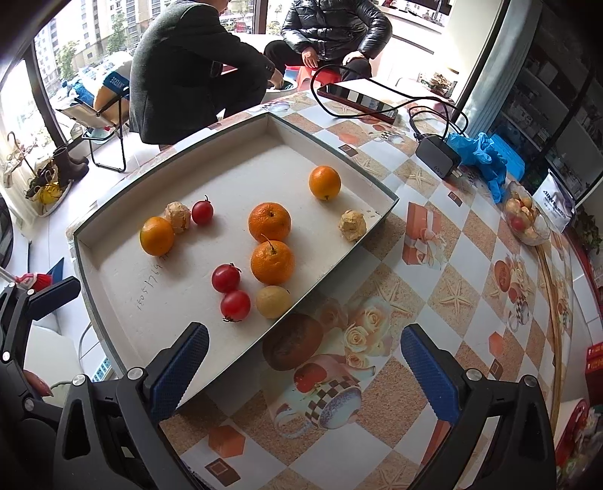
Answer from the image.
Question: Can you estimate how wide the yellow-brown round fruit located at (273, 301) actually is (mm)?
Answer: 28

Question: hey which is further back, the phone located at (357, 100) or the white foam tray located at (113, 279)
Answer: phone

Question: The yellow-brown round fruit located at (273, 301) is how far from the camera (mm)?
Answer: 169

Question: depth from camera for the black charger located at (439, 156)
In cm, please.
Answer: 28.9

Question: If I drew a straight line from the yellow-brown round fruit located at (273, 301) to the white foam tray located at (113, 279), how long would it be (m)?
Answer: 0.169

